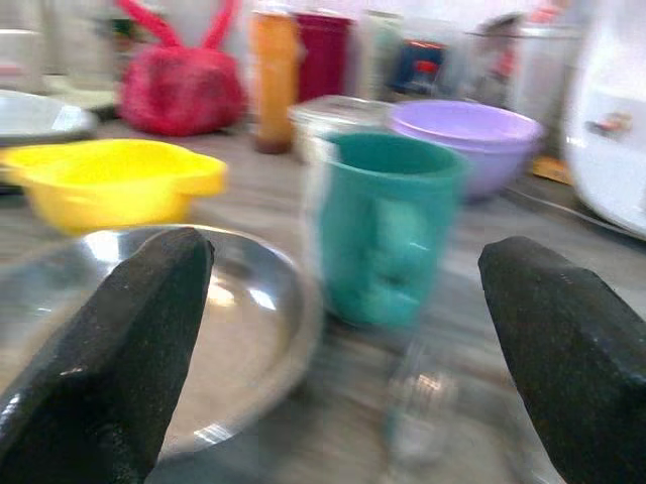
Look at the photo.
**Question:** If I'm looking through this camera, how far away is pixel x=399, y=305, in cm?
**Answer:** Around 20.4 cm.

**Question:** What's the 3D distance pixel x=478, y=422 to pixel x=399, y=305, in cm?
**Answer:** Around 6.2 cm.

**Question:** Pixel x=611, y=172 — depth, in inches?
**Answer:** Around 13.7 in.

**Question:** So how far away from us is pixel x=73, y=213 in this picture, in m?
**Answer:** Around 0.248 m.

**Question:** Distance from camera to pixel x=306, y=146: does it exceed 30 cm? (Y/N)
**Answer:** Y.

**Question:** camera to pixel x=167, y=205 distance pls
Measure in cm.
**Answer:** Around 26.2 cm.

